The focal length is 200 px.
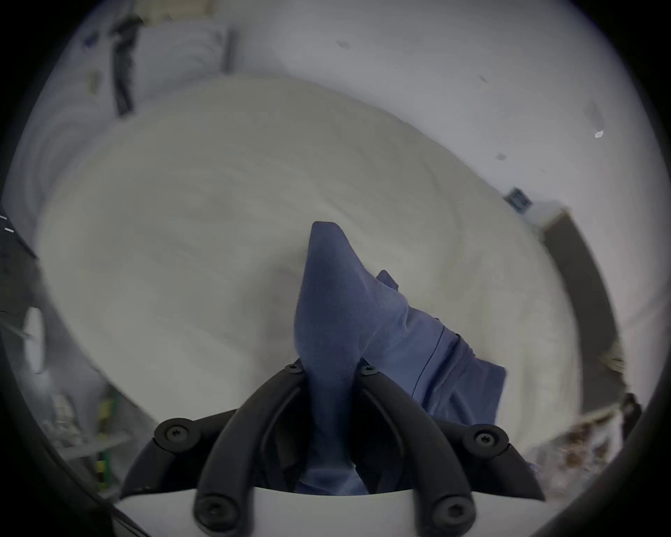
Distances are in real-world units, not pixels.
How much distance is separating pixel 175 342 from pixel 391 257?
0.976ft

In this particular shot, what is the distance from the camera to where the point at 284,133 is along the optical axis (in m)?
0.356

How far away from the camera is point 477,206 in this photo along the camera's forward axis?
536 mm

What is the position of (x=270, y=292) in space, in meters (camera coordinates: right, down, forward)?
(-0.072, 0.026, 0.211)

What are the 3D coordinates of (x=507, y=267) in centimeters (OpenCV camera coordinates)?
(48.6, -0.7, 42.5)

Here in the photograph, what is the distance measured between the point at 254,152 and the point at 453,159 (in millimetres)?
858

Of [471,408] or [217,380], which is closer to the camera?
[217,380]

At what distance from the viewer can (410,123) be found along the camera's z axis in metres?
0.791

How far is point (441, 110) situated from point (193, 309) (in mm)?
1181

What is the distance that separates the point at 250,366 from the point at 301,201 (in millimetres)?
229

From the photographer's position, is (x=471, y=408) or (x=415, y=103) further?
(x=415, y=103)

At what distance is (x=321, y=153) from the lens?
35.6cm

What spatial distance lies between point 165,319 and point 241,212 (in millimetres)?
165

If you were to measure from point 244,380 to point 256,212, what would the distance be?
207 millimetres

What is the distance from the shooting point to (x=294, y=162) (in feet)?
1.047

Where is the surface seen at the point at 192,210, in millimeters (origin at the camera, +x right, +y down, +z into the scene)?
(-197, -82, 220)

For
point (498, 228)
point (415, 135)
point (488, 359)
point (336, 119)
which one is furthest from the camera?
point (415, 135)

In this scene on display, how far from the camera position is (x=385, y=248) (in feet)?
0.958

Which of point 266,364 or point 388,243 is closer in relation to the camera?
point 266,364

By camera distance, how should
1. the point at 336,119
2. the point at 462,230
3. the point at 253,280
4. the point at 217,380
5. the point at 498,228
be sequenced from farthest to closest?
the point at 498,228 → the point at 336,119 → the point at 462,230 → the point at 253,280 → the point at 217,380

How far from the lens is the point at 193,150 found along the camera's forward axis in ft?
0.868

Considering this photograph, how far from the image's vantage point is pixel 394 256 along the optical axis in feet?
0.955

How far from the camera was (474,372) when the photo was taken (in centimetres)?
23.8
